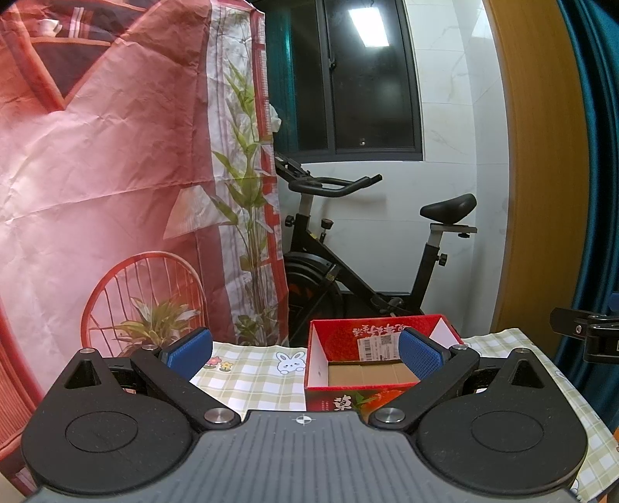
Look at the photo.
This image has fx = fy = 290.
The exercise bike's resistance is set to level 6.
- Does the camera see the surface at [99, 288] from a shorter distance than the surface at [425, 131]?
- yep
- Please tell me whether the red cardboard box near [383, 364] or the surface at [436, 385] is farther from the camera.
- the red cardboard box near [383, 364]
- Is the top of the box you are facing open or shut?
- The top of the box is open.
- Work out how far the surface at [330, 98] is from the camera's viewpoint. In centimeters, please.
- ~147cm
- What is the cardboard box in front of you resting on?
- The cardboard box is resting on a table covered with a checked cloth.
- I want to know how far the surface at [298, 160] is from the camera. In centimeters, please.
- ~162cm
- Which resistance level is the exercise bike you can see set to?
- The exercise bike is set to resistance level 6.
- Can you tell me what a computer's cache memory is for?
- Cache memory keeps frequently used data close to the processor so it can be reached faster.
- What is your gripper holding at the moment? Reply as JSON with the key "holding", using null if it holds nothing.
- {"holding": null}
